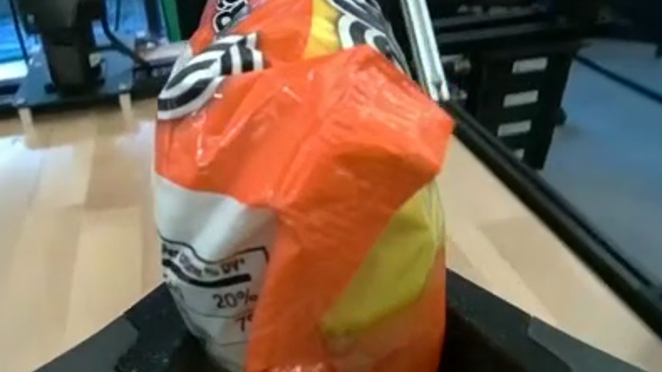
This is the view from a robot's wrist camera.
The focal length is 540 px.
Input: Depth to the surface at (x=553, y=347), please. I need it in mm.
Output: Approximately 70 mm.
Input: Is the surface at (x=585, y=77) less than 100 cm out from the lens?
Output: no
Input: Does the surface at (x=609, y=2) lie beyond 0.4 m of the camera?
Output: yes
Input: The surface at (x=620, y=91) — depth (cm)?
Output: It's roughly 258 cm from the lens.
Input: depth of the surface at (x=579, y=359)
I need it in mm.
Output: 68 mm, roughly.
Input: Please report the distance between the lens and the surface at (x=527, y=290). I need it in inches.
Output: It's 14 in away.
